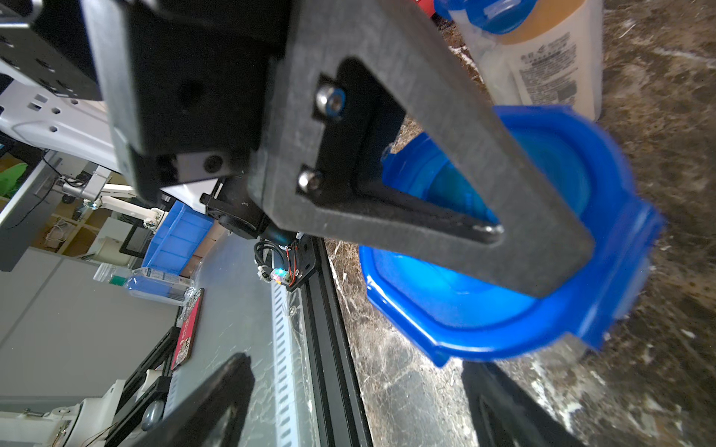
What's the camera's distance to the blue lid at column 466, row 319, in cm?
7.7

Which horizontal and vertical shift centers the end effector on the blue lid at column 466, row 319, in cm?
3.3 right, 2.9 up

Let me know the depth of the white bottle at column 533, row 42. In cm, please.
15.0

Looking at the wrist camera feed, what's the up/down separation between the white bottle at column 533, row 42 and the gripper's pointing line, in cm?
11.1 up

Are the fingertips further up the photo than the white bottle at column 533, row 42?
no

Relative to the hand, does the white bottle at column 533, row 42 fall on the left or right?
right

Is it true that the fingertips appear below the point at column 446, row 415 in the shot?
no

